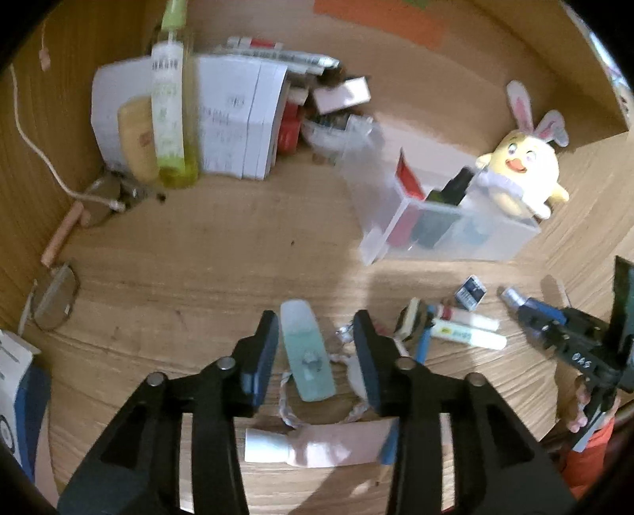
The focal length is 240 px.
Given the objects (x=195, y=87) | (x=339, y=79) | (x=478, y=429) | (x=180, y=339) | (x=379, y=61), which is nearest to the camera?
(x=478, y=429)

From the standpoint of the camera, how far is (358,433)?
0.116m

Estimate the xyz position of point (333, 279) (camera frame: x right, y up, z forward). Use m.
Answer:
(0.014, -0.020, 0.203)

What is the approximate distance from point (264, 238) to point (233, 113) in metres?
0.130

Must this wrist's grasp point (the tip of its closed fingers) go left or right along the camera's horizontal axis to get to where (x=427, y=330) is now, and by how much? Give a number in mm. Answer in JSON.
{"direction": "right", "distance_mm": 83}

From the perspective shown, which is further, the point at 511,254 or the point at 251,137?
the point at 511,254

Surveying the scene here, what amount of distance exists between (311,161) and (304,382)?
27.8 centimetres

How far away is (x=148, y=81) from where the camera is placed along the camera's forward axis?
0.139m

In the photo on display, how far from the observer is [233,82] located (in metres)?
0.176

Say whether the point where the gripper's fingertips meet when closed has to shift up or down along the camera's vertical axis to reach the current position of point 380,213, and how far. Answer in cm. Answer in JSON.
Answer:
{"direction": "up", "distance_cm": 7.0}

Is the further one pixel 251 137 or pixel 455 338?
pixel 251 137

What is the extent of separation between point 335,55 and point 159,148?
279 mm

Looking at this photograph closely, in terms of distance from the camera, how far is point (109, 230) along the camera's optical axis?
178 mm

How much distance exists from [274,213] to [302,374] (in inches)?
6.31

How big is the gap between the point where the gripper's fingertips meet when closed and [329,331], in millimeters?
47

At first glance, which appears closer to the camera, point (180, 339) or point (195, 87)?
point (180, 339)

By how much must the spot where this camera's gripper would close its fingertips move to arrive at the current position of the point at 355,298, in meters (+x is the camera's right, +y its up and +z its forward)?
(0.032, 0.000, 0.065)

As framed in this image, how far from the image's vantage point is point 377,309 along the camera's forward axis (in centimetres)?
19.3

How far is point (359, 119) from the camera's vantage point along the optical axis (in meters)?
0.259

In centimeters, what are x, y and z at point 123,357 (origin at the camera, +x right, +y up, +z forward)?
(-13.6, -7.2, 12.0)

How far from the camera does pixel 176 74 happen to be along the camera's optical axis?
140 mm

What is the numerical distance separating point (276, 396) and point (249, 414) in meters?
0.078

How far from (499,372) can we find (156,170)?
1.357 feet

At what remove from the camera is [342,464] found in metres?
0.105

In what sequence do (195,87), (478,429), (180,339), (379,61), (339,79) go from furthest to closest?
1. (379,61)
2. (339,79)
3. (195,87)
4. (180,339)
5. (478,429)

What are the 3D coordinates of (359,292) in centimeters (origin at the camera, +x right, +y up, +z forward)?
(3.5, -3.1, 19.9)

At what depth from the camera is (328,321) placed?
6.98 inches
